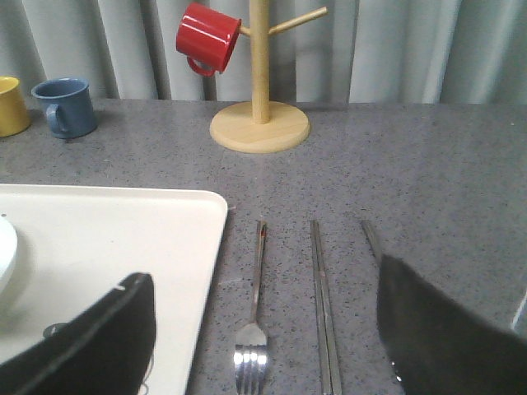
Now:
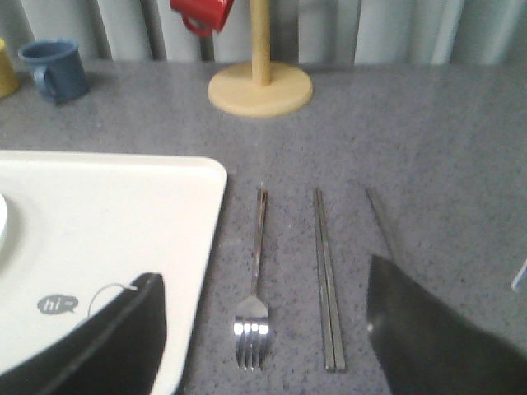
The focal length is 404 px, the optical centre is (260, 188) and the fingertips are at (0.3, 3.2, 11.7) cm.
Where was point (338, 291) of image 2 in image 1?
[335, 320]
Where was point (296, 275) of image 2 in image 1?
[294, 304]
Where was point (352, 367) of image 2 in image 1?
[349, 394]
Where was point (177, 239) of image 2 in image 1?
[179, 268]
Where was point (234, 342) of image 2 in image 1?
[234, 370]
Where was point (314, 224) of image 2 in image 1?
[311, 254]
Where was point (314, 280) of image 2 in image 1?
[312, 309]
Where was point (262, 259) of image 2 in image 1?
[261, 289]
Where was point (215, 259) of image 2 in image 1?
[215, 289]
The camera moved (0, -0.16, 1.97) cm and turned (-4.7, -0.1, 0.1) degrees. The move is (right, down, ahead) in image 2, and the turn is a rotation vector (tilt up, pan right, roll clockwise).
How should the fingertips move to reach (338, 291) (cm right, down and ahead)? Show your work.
In image 1: (335, 320)
Lens distortion: small
With the camera's turn undone = (335, 320) rotated by (4.7, 0.1, -0.1) degrees = (334, 284)
Shift in y = 284 - 291 = -7 px, too small to triangulate
Depth: about 32.5 cm
Right of the camera = (x - centre x) * depth / focal length = (338 - 260) * 32.5 / 404 = 6.3 cm
Down from the camera = (y - centre y) * depth / focal length = (291 - 188) * 32.5 / 404 = 8.3 cm
Offset = (right, down, depth) - fingertips = (6.3, 8.3, 32.5) - (0.3, 3.2, 11.7) = (6.0, 5.1, 20.8) cm
Would the fingertips close on that exact spot? no
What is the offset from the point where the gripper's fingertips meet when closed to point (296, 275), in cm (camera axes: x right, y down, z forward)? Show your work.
In image 1: (294, 304)
Lens distortion: small
With the camera's turn undone = (294, 304) rotated by (4.7, 0.1, -0.1) degrees = (294, 269)
Shift in y = 269 - 275 = -6 px, too small to triangulate
Depth: about 33.7 cm
Right of the camera = (x - centre x) * depth / focal length = (296 - 260) * 33.7 / 404 = 3.0 cm
Down from the camera = (y - centre y) * depth / focal length = (275 - 188) * 33.7 / 404 = 7.3 cm
Offset = (right, down, depth) - fingertips = (3.0, 7.3, 33.7) - (0.3, 3.2, 11.7) = (2.7, 4.1, 22.0) cm
Would the fingertips close on that exact spot? no
